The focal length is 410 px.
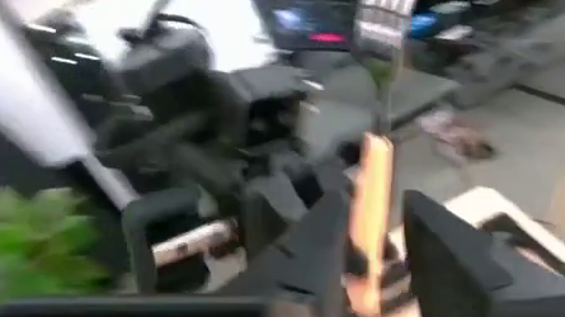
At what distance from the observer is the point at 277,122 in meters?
0.276

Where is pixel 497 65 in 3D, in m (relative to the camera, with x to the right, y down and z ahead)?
(1.762, -0.765, 3.145)

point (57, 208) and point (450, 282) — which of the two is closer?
point (450, 282)

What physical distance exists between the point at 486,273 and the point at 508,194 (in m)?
2.203

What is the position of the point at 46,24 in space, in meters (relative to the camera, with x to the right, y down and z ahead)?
(-1.650, -0.950, 3.063)

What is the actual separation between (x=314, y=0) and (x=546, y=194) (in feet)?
5.214

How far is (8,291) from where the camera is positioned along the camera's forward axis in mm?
354

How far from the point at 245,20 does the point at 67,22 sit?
1.244 metres

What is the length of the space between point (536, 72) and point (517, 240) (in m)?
2.877

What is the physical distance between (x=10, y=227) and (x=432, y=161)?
8.132 ft

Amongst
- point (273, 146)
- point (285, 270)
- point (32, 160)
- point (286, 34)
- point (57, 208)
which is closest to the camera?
point (285, 270)

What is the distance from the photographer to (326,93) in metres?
1.362

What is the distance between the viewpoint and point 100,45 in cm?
305.8

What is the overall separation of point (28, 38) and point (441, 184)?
2980mm

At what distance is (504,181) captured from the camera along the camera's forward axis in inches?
80.95

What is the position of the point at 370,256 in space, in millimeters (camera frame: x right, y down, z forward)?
(48, 53, 221)

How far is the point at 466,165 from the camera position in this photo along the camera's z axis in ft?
7.683

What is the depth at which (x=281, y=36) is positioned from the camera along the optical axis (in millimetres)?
1254

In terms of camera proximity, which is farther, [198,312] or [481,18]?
[481,18]

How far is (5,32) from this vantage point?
301.2 centimetres

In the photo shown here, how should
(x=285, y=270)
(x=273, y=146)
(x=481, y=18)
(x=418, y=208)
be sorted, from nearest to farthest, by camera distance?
1. (x=285, y=270)
2. (x=418, y=208)
3. (x=273, y=146)
4. (x=481, y=18)

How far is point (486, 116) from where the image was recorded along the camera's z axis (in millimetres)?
2729
